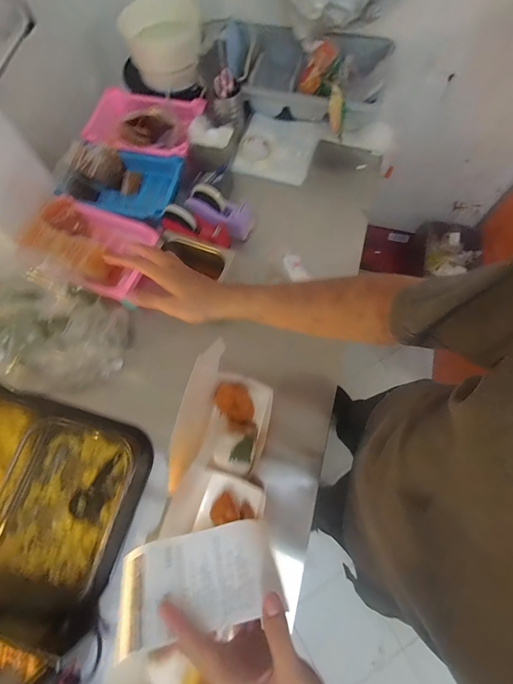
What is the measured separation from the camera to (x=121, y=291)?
0.736m

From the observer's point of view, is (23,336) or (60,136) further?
(60,136)

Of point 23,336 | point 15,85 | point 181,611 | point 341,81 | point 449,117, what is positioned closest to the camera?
point 181,611

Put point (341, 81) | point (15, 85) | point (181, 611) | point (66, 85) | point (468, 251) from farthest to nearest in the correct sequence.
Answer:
1. point (468, 251)
2. point (341, 81)
3. point (66, 85)
4. point (15, 85)
5. point (181, 611)

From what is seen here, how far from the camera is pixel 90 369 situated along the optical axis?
0.659m

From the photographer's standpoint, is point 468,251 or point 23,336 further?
point 468,251

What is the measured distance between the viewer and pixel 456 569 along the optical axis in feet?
0.821

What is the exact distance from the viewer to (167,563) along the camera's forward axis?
0.999 feet

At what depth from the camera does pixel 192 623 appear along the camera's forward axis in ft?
0.916

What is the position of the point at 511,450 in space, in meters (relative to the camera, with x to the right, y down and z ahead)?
(0.173, 0.074, 0.220)

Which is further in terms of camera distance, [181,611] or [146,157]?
[146,157]

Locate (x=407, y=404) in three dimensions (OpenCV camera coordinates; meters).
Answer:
(0.200, 0.083, 0.431)

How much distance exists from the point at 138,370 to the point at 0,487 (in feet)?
1.089

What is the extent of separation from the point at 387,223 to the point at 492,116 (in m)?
0.548

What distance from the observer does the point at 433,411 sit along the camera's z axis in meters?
0.370

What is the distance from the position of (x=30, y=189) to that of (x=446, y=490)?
1035 millimetres

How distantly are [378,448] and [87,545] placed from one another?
1.771ft

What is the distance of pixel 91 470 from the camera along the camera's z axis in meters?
0.654

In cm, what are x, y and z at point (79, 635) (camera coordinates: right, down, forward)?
(-30.0, 49.7, 55.1)

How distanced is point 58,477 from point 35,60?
35.99 inches

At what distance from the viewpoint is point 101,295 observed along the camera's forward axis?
2.351 ft

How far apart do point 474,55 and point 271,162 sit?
625 mm

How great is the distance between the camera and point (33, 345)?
63.9 cm
